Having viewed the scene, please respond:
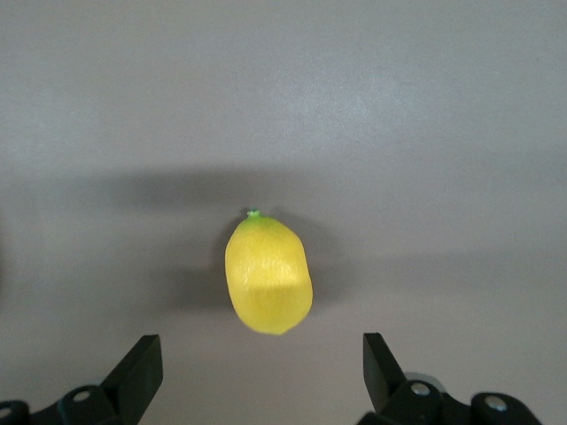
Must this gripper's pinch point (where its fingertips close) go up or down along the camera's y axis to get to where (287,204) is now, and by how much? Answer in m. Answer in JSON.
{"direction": "up", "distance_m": 0.068}

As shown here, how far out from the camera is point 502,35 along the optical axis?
0.813ft

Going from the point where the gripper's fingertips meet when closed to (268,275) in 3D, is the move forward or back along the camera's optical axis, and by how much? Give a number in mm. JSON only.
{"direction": "forward", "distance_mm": 64}

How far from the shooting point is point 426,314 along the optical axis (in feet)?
0.957

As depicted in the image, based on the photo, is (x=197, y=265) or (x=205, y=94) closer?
(x=205, y=94)

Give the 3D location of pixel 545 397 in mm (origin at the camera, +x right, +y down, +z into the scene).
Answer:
(235, 166, 308)

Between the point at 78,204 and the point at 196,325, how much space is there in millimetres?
138

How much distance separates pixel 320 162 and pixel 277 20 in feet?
0.350

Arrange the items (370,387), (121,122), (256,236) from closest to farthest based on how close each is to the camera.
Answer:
(370,387), (256,236), (121,122)

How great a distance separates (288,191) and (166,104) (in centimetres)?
11.3

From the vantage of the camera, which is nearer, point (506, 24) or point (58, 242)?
point (506, 24)

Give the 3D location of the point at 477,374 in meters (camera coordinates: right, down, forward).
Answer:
(0.172, 0.144, 0.304)

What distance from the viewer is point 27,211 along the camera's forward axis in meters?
0.273

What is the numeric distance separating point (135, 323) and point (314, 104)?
235mm

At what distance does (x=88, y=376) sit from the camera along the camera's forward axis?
30.3cm

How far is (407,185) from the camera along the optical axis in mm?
270

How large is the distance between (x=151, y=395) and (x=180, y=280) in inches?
5.98

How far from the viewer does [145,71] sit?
0.252 metres

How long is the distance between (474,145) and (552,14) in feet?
0.338

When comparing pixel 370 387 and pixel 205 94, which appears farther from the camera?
pixel 205 94

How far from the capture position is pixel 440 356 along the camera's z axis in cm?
30.0

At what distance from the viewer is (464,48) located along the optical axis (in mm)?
250

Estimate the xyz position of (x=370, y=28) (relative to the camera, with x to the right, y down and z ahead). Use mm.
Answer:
(62, -134, 247)

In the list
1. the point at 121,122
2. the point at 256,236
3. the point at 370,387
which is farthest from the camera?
the point at 121,122

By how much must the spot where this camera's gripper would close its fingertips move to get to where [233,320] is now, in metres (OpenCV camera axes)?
(-0.034, 0.031, 0.129)

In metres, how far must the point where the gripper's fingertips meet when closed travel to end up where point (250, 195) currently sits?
0.132

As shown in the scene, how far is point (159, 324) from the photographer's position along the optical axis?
293 mm
